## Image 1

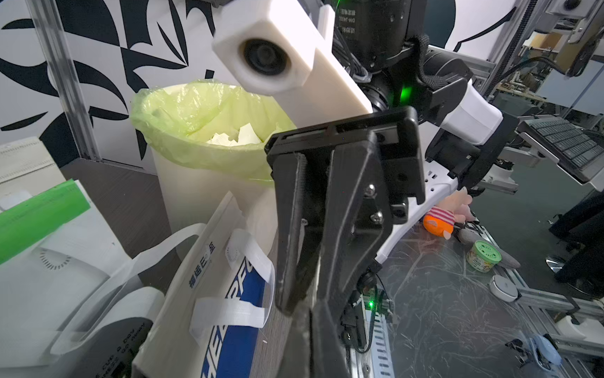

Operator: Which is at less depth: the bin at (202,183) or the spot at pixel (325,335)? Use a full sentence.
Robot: The bin at (202,183) and the spot at pixel (325,335) differ in depth, and the closer of them is the spot at pixel (325,335).
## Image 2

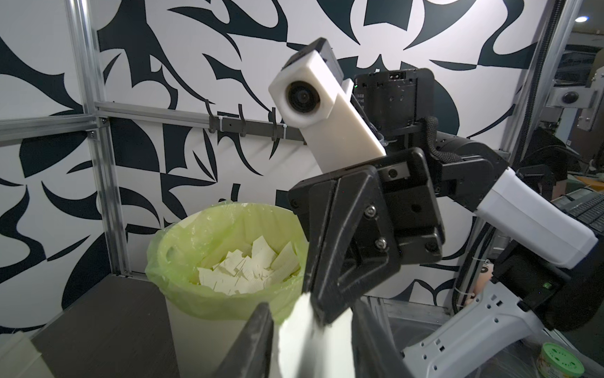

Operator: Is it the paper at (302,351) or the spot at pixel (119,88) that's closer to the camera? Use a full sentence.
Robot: Of the paper at (302,351) and the spot at pixel (119,88), nearest the camera position is the paper at (302,351).
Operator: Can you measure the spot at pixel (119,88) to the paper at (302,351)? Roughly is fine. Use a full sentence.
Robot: The paper at (302,351) lies at a distance from the spot at pixel (119,88) of about 743 mm.
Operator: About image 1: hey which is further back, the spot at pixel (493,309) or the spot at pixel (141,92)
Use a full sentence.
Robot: Seen from the camera, of the spot at pixel (493,309) and the spot at pixel (141,92) the further one is the spot at pixel (493,309).
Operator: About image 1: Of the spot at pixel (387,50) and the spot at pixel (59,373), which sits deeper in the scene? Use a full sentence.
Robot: Of the spot at pixel (387,50) and the spot at pixel (59,373), the camera is farther from the spot at pixel (59,373).
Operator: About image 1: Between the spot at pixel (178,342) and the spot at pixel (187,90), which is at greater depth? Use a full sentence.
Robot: In terms of distance to the camera, between the spot at pixel (178,342) and the spot at pixel (187,90) the larger belongs to the spot at pixel (187,90).
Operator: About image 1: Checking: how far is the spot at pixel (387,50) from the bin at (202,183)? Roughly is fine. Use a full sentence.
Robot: The 3D distance between the spot at pixel (387,50) and the bin at (202,183) comes to 283 mm.
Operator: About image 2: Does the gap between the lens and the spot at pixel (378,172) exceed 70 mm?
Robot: Yep.
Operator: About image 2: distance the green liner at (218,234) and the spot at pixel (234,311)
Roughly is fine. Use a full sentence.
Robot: Between the green liner at (218,234) and the spot at pixel (234,311), the distance is 222 mm.
